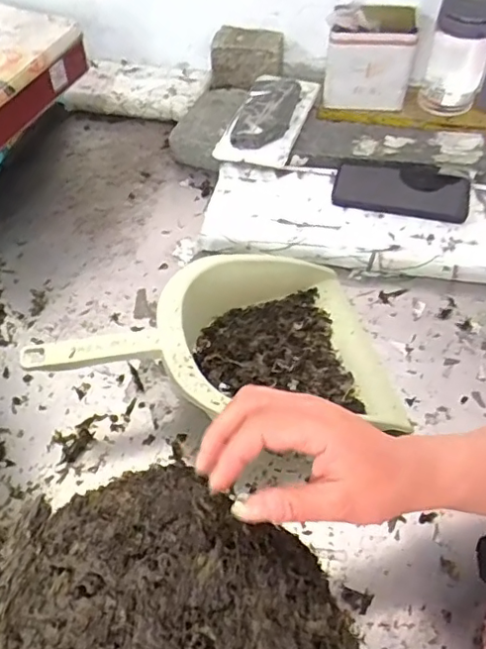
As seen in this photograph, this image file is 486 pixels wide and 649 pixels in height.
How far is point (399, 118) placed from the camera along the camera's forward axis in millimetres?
904

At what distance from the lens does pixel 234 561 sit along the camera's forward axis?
332 millimetres

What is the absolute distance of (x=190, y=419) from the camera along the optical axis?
0.580 meters

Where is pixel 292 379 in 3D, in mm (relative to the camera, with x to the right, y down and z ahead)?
(51, 58, 597)

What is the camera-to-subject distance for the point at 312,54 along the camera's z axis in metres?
0.947

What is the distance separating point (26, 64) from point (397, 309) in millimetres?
559

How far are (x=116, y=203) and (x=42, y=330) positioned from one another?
0.244 m

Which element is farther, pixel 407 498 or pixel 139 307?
pixel 139 307

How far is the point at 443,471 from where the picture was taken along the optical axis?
0.369 meters

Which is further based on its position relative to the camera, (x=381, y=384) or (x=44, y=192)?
(x=44, y=192)

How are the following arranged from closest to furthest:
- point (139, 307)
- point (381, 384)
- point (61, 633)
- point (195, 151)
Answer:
point (61, 633)
point (381, 384)
point (139, 307)
point (195, 151)

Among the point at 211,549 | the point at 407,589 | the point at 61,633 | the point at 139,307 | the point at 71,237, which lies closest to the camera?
the point at 61,633

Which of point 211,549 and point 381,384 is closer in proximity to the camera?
point 211,549

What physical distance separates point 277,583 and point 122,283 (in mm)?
461

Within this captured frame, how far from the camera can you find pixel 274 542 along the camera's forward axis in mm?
353

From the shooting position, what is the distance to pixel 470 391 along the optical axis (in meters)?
0.606

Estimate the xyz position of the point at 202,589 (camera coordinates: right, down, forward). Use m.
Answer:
(-0.023, 0.148, 0.313)

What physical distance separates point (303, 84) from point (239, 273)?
425 mm

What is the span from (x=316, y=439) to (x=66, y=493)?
1.022ft

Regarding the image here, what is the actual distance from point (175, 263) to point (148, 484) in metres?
0.437

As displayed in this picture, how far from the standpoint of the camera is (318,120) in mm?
888

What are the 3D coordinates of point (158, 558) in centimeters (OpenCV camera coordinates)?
(-4.7, 13.1, 31.4)

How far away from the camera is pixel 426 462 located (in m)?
0.366
